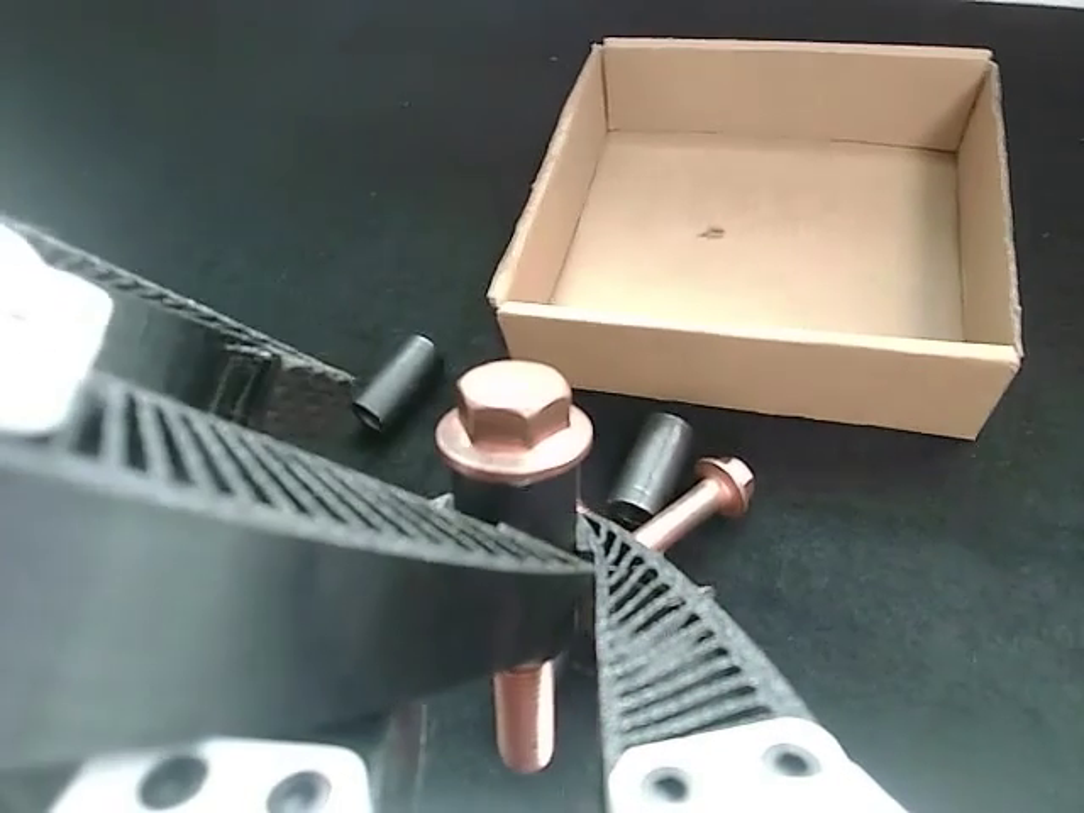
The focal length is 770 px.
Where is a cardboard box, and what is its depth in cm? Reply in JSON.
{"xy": [746, 365], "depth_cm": 25.7}
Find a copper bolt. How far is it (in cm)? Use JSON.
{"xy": [508, 417], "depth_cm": 11.0}
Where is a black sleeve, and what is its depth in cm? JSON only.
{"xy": [508, 495], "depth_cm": 11.2}
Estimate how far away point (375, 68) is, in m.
0.461
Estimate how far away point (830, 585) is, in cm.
23.5
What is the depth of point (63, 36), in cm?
55.9
